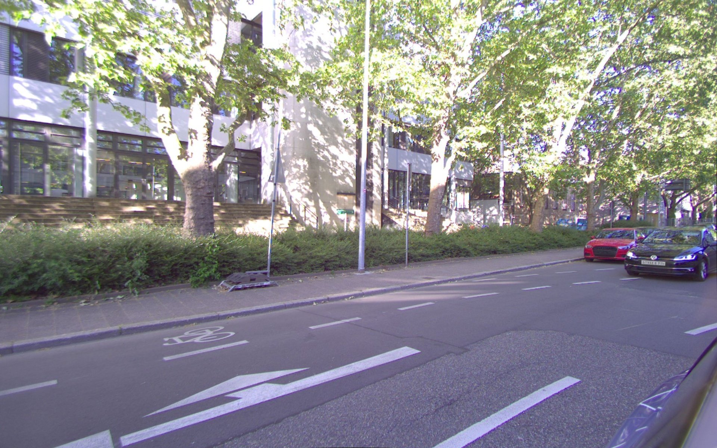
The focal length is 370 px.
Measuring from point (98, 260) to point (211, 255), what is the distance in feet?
6.67

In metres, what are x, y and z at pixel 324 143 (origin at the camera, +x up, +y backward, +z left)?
(3.92, -19.72, 1.55)

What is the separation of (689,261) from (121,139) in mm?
26456

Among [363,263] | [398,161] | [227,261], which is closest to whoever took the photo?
[227,261]

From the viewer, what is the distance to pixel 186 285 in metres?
7.64

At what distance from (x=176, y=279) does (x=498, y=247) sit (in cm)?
1278

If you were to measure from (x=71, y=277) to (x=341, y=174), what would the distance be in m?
15.0

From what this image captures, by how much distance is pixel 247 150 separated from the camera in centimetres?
2231

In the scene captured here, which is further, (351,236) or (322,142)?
(322,142)

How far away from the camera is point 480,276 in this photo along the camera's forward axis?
11.0 m

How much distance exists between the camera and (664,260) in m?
10.2

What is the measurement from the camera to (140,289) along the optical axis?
7.12 metres

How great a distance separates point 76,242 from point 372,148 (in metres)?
17.0

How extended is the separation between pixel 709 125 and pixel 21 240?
4140 centimetres

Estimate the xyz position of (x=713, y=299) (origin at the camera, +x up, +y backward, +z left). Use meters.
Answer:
(-1.52, -7.34, -7.14)

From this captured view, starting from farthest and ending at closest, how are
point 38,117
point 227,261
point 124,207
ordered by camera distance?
point 38,117, point 124,207, point 227,261

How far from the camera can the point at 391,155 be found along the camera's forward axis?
29.8 m

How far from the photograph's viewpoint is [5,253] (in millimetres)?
5951

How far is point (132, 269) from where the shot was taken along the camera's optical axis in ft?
23.0

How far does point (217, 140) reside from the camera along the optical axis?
2083cm

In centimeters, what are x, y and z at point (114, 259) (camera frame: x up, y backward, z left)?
(-74, -710, 458)

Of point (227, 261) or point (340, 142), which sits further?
point (340, 142)
